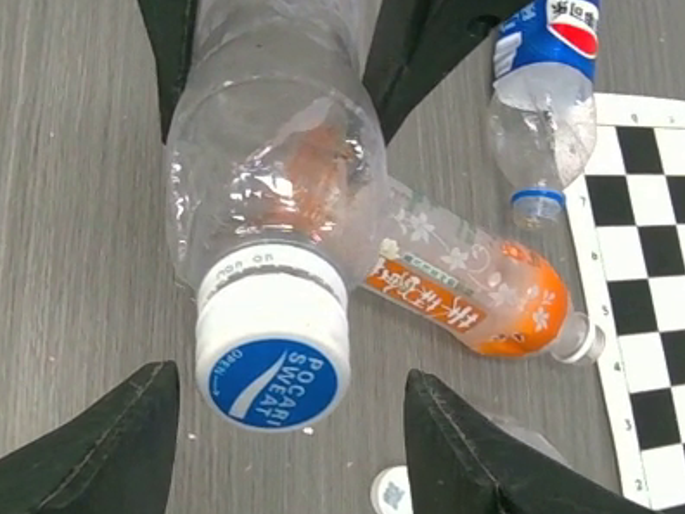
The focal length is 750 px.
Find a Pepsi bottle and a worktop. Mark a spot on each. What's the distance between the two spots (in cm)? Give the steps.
Pepsi bottle: at (542, 73), depth ≈ 44.4 cm
Worktop: at (66, 142), depth ≈ 38.4 cm
Offset across the image ≈ 26.9 cm
Depth offset = 44.4 − 38.4 = 6.0 cm
Total distance = √(offset across the image² + depth offset²) = √(26.9² + 6.0²) = 27.6 cm
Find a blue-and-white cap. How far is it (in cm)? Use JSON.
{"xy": [270, 360], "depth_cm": 13.8}
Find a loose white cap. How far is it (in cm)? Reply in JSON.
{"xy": [391, 494], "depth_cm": 40.2}
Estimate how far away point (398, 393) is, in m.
0.419
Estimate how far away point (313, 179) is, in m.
0.170
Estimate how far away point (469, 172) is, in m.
0.470
